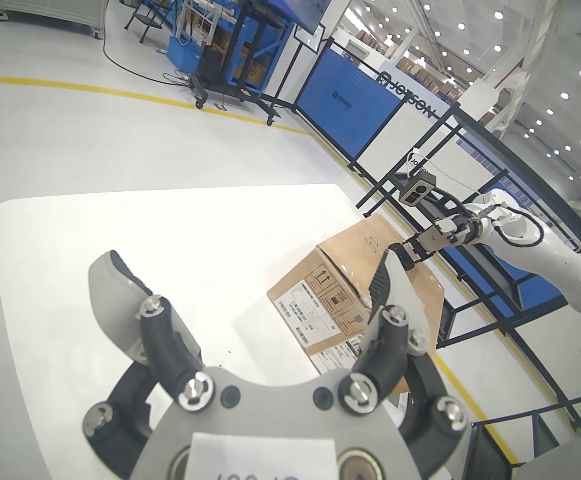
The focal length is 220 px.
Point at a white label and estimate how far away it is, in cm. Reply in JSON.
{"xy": [303, 312], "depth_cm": 37.2}
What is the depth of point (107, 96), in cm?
160.6
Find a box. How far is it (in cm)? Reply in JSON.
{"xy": [321, 299], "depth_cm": 33.9}
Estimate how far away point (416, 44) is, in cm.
396.9
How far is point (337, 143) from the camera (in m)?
3.32
